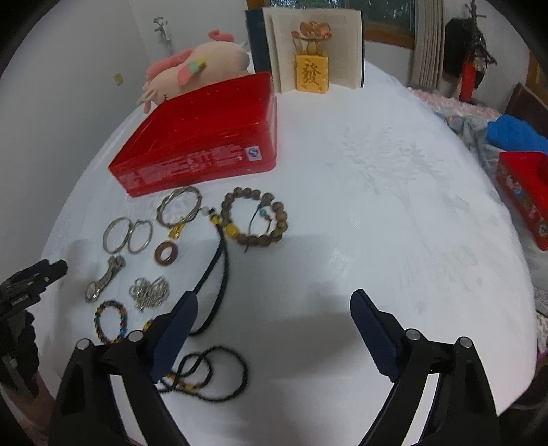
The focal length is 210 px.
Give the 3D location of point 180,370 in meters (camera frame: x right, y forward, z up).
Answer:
(-0.081, 0.143, -0.120)

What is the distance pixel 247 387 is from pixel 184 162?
9.85 inches

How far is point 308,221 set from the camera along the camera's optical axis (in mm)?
204

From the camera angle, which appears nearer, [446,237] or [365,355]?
[365,355]

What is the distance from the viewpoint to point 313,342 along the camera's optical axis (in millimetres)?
144

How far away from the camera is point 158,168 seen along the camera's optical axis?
23.9 centimetres

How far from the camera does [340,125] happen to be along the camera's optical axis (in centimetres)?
28.8

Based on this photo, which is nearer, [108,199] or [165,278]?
[165,278]

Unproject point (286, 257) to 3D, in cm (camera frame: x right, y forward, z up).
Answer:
(1.2, 18.7, -2.1)

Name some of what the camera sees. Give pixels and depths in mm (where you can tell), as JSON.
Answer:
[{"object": "yellow block", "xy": [312, 71], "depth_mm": 344}, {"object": "smaller red box", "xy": [524, 192]}, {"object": "silver watch", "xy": [103, 281], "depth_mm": 210}, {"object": "blue cloth", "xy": [513, 134]}, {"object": "wooden bead bracelet", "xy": [255, 220]}, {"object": "open red tin", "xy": [206, 137], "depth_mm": 208}]

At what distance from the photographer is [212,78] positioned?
1.331ft

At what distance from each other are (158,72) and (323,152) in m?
0.478

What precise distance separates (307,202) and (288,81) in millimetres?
341

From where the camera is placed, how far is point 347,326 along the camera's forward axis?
14.6 cm

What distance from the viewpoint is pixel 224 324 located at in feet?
0.538

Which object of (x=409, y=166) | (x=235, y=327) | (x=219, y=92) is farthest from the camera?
(x=219, y=92)

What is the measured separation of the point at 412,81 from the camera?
1.221 m

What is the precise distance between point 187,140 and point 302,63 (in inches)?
12.83
